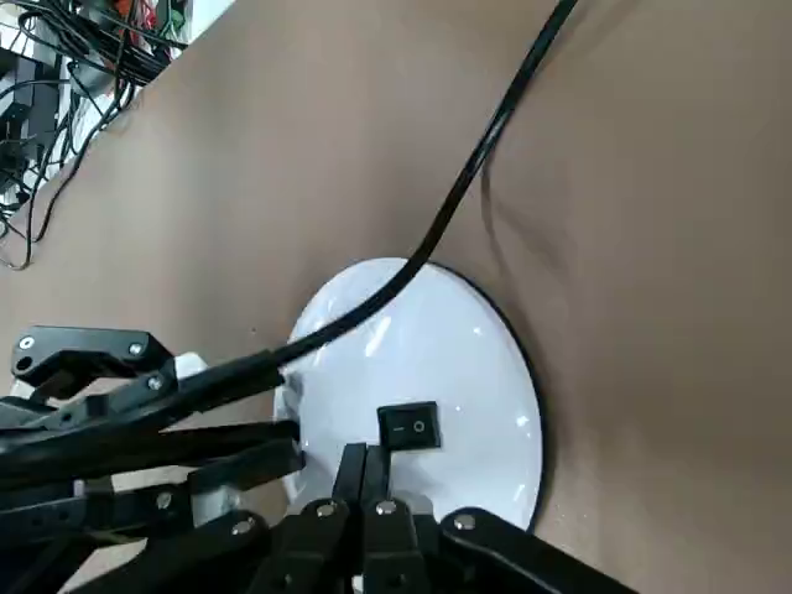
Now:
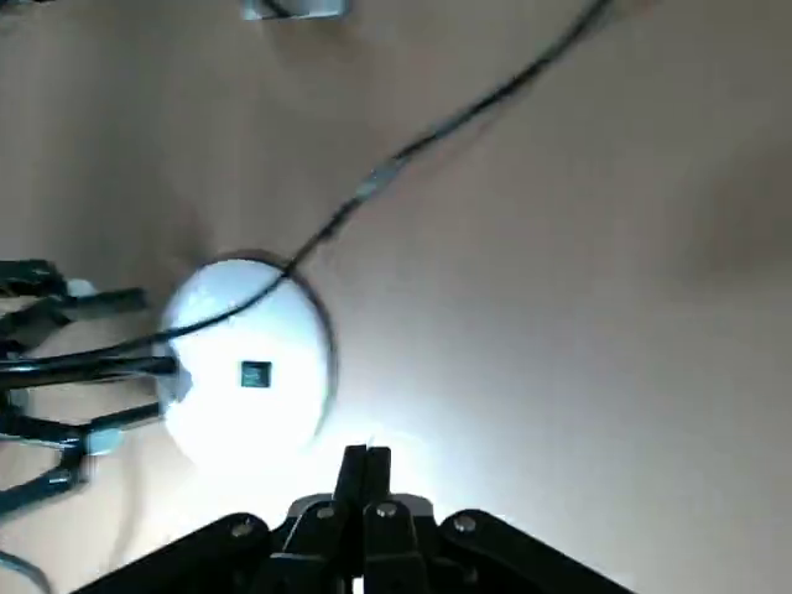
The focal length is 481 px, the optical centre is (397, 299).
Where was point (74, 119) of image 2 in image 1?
[182, 184]
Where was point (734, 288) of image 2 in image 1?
out of view
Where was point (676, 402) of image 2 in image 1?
out of view
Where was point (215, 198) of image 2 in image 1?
[323, 200]
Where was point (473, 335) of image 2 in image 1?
out of view
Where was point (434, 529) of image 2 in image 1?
on the gripper
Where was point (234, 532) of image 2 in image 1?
on the gripper
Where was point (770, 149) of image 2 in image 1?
out of view
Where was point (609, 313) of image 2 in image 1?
out of view
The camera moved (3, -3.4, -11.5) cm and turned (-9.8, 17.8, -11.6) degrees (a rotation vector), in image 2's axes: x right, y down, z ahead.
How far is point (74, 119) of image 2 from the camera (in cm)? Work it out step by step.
In image 1: (182, 184)
Lens distortion: small
Corrected for the turn = (182, 184) rotated by (9.8, -17.8, 11.6) degrees = (-12, -19)
Disparity in y = -19 - 119 = -138 px
Pixels from centre = -19 - 299 = -318 px
Depth = (focal length × move down - pixels from centre × move ahead) / disparity = (481 × (-3.4) - (-318) × (-11.5)) / (-138) = (-1635.4 - 3657) / (-138) = -5292.4 / (-138) = 38.4 cm
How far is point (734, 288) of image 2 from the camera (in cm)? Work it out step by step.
In image 1: out of view, so can't triangulate
Estimated depth ≈ 20.7 cm
